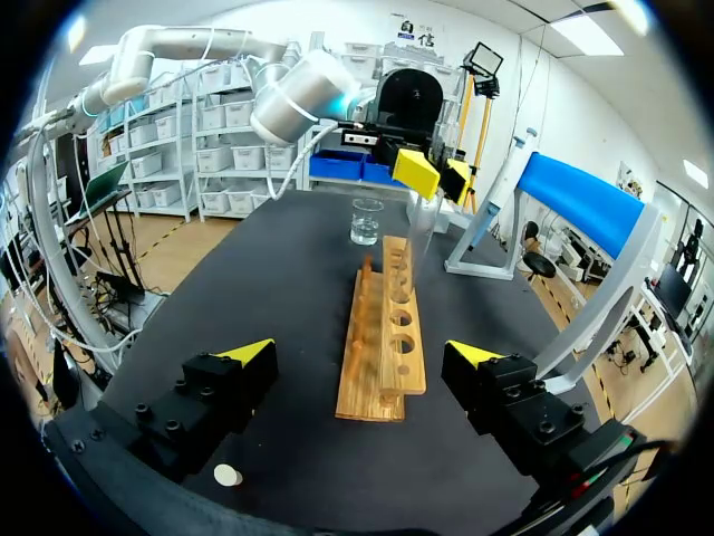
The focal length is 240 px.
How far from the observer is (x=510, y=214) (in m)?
2.359

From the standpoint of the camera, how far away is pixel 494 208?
32.0 centimetres

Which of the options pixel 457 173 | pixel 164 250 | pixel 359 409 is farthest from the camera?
pixel 164 250

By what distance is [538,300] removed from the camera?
388mm

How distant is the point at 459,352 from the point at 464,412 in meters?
0.192

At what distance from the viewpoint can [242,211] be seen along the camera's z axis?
2017mm

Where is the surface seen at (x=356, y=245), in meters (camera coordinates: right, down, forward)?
(-0.011, -0.034, 0.494)

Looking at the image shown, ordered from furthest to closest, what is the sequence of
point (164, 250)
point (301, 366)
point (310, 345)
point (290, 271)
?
point (164, 250) > point (290, 271) > point (310, 345) > point (301, 366)

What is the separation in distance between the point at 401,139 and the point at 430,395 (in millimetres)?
274

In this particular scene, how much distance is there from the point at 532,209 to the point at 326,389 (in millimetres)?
2916

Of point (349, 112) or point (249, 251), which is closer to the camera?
point (349, 112)

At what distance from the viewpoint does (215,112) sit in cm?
153.5

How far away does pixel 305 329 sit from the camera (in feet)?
0.962

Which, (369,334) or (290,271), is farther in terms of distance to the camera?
(290,271)

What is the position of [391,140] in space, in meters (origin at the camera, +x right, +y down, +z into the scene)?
(0.028, -0.114, 0.201)

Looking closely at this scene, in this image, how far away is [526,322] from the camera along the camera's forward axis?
1.103 ft

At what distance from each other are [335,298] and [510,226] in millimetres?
2817

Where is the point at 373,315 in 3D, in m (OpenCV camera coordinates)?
(0.015, 0.072, 0.309)

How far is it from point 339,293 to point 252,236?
0.259m

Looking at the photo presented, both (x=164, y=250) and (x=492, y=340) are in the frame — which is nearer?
(x=492, y=340)

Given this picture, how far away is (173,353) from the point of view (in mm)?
214

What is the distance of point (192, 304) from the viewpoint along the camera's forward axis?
0.952ft

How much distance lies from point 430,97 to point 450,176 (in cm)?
10.9
